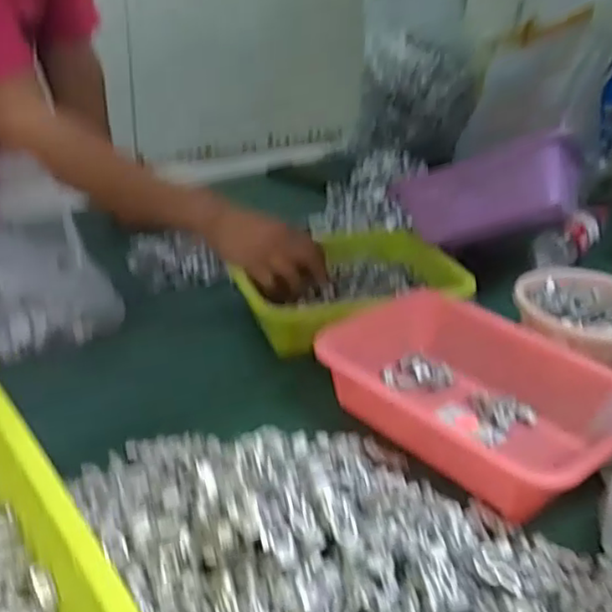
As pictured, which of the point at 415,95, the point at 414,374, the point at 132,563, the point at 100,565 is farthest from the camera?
the point at 415,95

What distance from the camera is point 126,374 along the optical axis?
2.255ft

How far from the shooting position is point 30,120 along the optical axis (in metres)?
0.725

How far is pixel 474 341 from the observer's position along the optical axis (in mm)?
708

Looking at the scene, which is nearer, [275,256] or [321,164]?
[275,256]

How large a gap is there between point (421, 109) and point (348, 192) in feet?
0.781

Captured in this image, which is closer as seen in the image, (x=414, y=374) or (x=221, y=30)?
(x=414, y=374)

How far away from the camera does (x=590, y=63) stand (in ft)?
3.832

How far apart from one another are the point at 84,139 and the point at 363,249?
36.8cm

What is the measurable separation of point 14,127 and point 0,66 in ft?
0.205

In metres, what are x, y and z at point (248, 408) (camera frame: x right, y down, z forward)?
(-0.058, 0.102, 0.656)

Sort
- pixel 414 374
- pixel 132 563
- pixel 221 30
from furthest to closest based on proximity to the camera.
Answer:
pixel 221 30, pixel 414 374, pixel 132 563

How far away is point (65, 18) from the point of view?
0.943m

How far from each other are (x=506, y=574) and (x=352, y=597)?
4.55 inches

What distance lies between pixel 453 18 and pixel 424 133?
19.7 centimetres

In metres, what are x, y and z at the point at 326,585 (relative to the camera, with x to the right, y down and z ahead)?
(0.011, 0.154, 0.362)

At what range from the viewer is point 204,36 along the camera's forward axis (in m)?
1.973

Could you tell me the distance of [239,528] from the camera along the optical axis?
1.177 feet

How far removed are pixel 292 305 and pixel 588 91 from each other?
2.501 feet

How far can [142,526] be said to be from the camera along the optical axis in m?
0.387

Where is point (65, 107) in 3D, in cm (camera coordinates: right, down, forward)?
(-35.8, -29.5, 98.9)

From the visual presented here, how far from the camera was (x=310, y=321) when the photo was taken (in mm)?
738

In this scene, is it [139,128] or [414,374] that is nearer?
[414,374]
